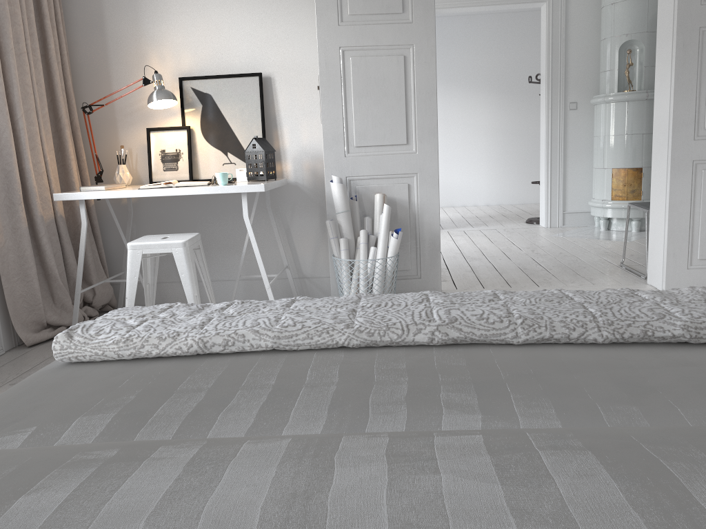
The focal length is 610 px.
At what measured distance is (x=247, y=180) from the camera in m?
3.40

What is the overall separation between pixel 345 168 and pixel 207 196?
0.89 metres

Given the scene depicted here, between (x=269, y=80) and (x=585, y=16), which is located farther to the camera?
(x=585, y=16)

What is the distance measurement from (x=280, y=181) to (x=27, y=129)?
52.8 inches

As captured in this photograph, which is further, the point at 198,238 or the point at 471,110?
the point at 471,110

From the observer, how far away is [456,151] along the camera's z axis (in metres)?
9.26

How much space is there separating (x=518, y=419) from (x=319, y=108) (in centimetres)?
303

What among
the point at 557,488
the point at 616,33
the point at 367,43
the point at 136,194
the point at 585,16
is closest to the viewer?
the point at 557,488

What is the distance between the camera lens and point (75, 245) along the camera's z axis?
3.57 meters

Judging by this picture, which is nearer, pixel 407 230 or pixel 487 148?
pixel 407 230

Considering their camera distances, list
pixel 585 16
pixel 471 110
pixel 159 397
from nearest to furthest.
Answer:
pixel 159 397
pixel 585 16
pixel 471 110

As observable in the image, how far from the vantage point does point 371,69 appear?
135 inches

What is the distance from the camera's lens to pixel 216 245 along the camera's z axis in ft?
12.5

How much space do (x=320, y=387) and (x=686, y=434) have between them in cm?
50

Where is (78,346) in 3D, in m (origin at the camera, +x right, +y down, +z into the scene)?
(-0.52, 0.16, 1.16)

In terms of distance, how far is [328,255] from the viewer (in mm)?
3761

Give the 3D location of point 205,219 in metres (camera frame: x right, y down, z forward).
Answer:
(-0.91, -0.27, 3.77)

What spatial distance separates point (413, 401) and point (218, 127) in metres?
3.03

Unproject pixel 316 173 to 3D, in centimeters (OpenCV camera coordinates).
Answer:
(-22, -54, 368)

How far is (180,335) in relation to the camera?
1148 millimetres

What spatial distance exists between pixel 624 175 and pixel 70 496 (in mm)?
6164

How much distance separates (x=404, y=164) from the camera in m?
3.55

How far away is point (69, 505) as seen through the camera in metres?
0.57
